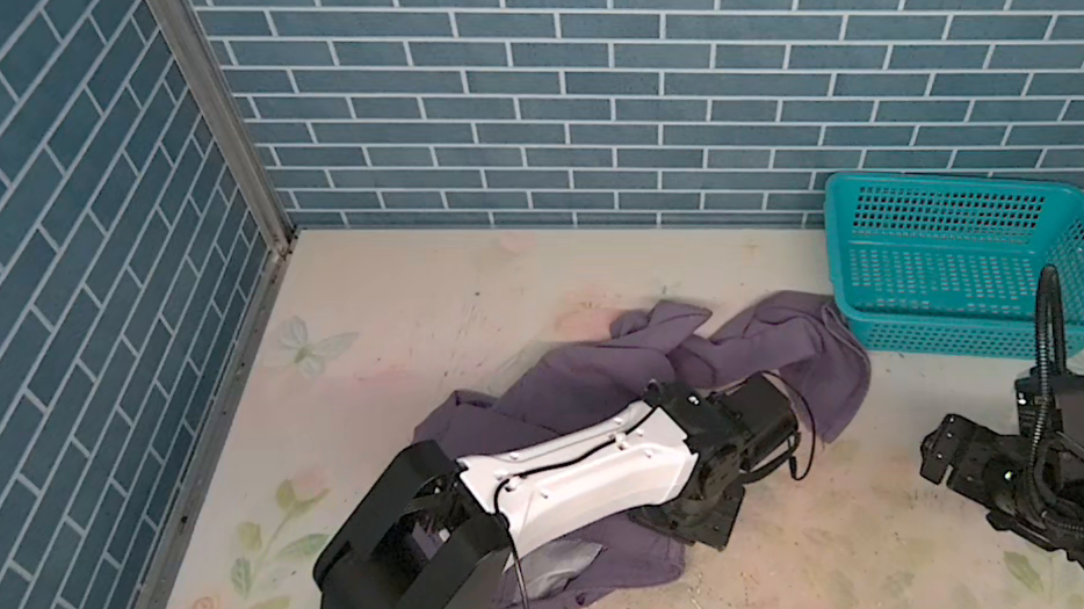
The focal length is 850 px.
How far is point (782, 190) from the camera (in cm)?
121.7
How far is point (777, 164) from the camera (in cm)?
118.5
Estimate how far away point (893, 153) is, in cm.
116.8
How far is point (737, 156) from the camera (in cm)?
116.4
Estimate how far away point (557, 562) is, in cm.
89.7
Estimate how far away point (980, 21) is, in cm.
101.7
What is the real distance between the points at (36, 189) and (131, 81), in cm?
20.1
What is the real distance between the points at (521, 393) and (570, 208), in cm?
36.6
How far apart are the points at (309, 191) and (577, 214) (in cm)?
38.1
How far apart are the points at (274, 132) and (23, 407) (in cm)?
49.4
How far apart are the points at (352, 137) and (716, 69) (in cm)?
49.2
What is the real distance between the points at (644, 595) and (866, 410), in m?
0.35
